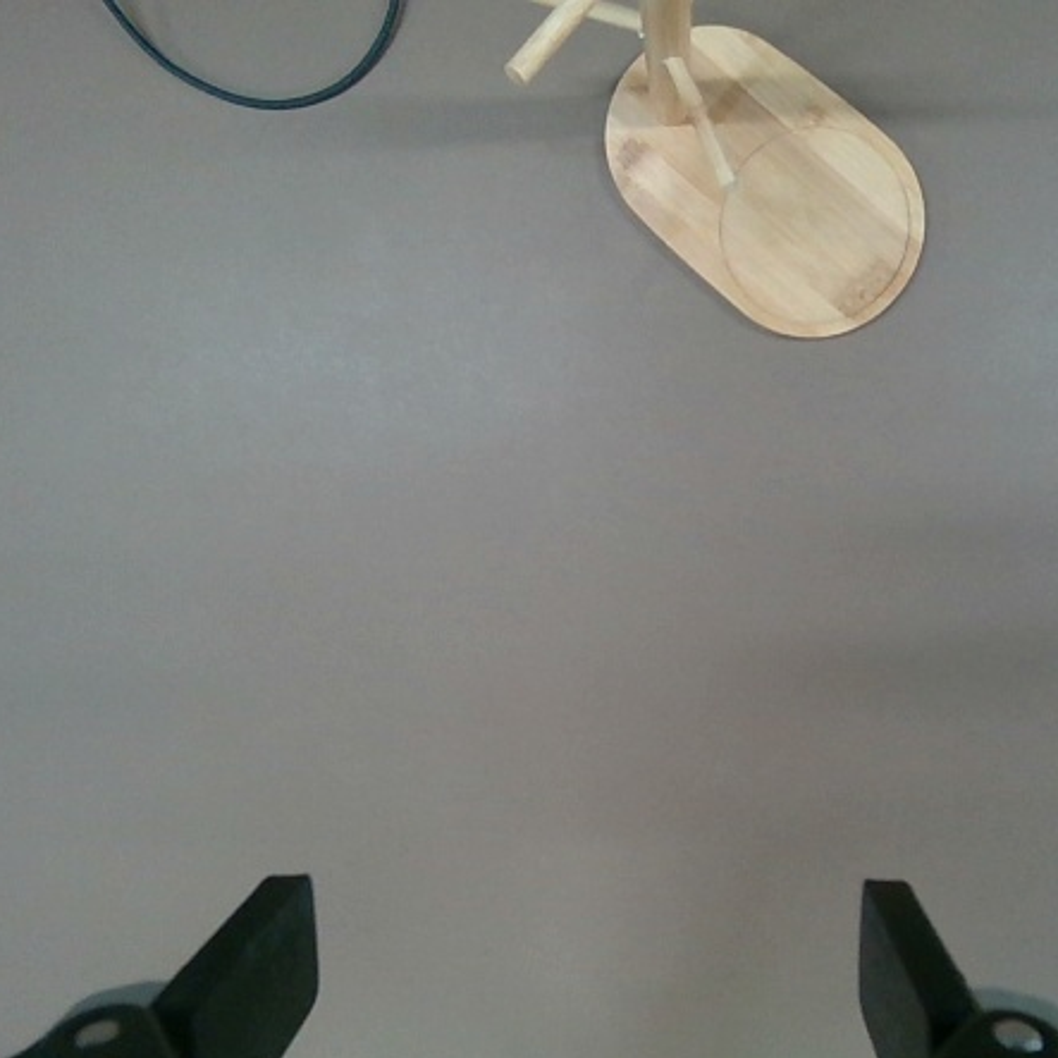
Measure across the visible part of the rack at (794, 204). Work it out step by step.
Real size: about 13.2 cm
Opposite edges: (647, 228), (792, 62)
Size in pixels = sqrt((792 - 647)^2 + (228 - 62)^2) = 220 px
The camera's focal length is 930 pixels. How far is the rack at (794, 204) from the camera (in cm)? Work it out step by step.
Distance = focal length * real size / size in pixels = 930 * 13.2 / 220 = 55.8 cm
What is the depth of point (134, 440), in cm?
63.2
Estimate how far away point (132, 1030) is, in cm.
10.5
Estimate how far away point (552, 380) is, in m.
0.615
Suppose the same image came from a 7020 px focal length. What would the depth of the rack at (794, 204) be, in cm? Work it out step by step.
Distance = focal length * real size / size in pixels = 7020 * 13.2 / 220 = 421.2 cm
